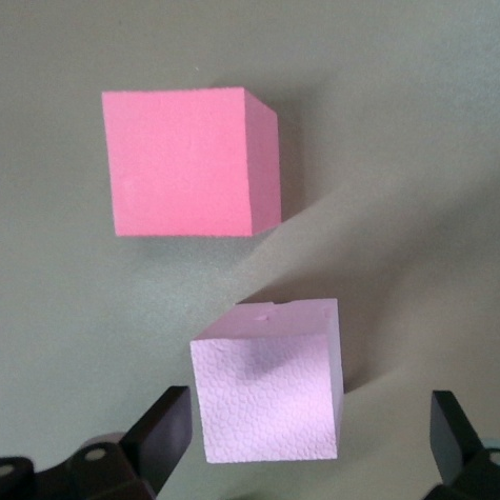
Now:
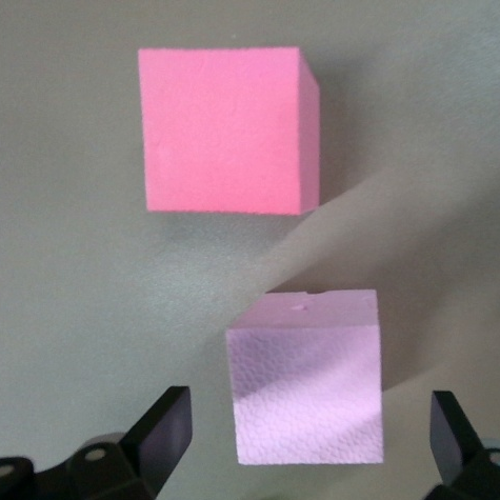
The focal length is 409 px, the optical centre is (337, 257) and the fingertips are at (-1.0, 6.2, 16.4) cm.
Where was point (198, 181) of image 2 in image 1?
[160, 209]
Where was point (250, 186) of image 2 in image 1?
[206, 212]
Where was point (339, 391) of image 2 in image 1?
[294, 394]
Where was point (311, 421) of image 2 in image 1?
[270, 422]
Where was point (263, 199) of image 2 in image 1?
[219, 223]
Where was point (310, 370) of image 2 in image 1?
[266, 376]
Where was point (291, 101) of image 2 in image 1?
[239, 135]
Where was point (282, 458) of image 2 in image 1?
[246, 456]
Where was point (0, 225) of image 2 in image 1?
out of view
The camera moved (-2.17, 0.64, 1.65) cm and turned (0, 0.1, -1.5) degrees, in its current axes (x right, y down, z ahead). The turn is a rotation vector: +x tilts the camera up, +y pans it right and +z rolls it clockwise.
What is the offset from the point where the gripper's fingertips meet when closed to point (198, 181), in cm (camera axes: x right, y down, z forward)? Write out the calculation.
In image 1: (160, 209)
Lens distortion: small
Corrected for the turn = (160, 209) rotated by (0, -0.1, 1.5) degrees = (160, 204)
Disparity in x = 160 - 198 = -38 px
Pixels from centre = 160 - 337 = -177 px
Depth = (focal length * move right - pixels from centre * move ahead) / disparity = (409 * (-2.17) - (-177) * 1.65) / (-38) = (-887.53 - (-292.05)) / (-38) = -595.48 / (-38) = 15.7 cm
Right of the camera = (x - centre x) * depth / focal length = (198 - 337) * 15.7 / 409 = -5.3 cm
Down from the camera = (y - centre y) * depth / focal length = (181 - 257) * 15.7 / 409 = -2.9 cm
Offset = (right, down, depth) - fingertips = (-5.3, -2.9, 15.7) - (-1.0, 6.2, 16.4) = (-4.3, -9.1, -0.7) cm
Would closing now pinch that exact spot? no
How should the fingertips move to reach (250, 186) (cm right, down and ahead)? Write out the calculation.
In image 1: (206, 212)
Lens distortion: small
Corrected for the turn = (206, 212) rotated by (0, -0.1, 1.5) degrees = (206, 209)
Disparity in x = 206 - 250 = -44 px
Pixels from centre = 206 - 337 = -131 px
Depth = (focal length * move right - pixels from centre * move ahead) / disparity = (409 * (-2.17) - (-131) * 1.65) / (-44) = (-887.53 - (-216.15)) / (-44) = -671.38 / (-44) = 15.3 cm
Right of the camera = (x - centre x) * depth / focal length = (250 - 337) * 15.3 / 409 = -3.3 cm
Down from the camera = (y - centre y) * depth / focal length = (186 - 257) * 15.3 / 409 = -2.7 cm
Offset = (right, down, depth) - fingertips = (-3.3, -2.7, 15.3) - (-1.0, 6.2, 16.4) = (-2.3, -8.9, -1.1) cm
Would closing now pinch that exact spot? no
